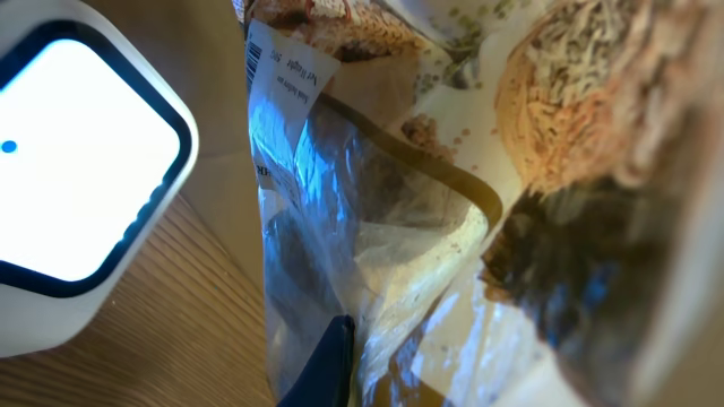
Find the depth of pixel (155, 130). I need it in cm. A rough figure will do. The depth is 16 cm.
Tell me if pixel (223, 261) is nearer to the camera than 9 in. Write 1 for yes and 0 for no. 0
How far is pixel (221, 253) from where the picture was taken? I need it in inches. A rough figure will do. That's 13 in.
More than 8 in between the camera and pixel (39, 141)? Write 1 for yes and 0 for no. 0
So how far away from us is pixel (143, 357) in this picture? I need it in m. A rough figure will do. 0.24 m, roughly.
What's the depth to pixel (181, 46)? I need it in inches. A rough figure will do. 9 in or so.
